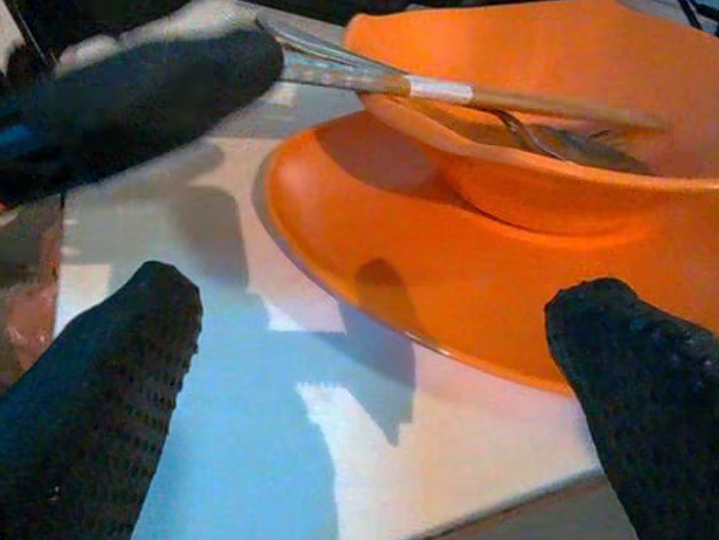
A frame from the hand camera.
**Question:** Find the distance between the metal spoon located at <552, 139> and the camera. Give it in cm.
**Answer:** Looks like 24.6cm.

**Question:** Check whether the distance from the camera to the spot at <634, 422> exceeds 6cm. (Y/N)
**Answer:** Y

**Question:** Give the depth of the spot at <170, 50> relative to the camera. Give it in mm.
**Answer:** Roughly 118mm from the viewpoint.

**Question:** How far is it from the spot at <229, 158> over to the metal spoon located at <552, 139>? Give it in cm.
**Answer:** About 15.9cm, straight-line.

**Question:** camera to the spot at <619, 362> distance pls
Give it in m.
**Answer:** 0.081m, roughly.

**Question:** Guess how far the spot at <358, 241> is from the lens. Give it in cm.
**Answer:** Roughly 21.6cm from the viewpoint.

